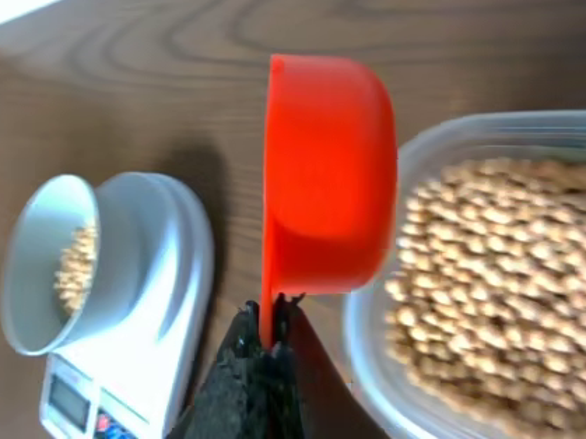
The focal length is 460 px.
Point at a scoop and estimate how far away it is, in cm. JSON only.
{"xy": [332, 161], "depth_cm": 9.0}
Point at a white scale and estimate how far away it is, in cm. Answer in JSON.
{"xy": [116, 375], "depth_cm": 32.5}
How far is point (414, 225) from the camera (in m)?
0.178
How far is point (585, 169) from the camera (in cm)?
15.1
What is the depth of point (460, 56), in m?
0.247
